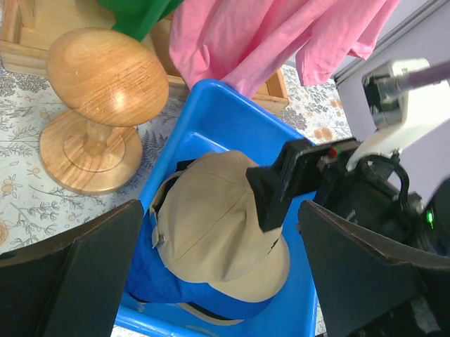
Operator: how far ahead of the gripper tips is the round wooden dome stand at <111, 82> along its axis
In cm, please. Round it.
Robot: 15 cm.
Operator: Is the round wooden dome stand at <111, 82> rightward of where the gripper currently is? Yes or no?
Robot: No.
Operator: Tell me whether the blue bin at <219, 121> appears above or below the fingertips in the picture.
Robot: Above.
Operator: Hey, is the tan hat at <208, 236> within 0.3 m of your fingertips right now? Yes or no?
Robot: Yes.
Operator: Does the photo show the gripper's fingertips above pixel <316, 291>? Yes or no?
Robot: Yes.
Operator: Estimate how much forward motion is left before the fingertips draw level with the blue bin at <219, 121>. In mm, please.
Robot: 339 mm.
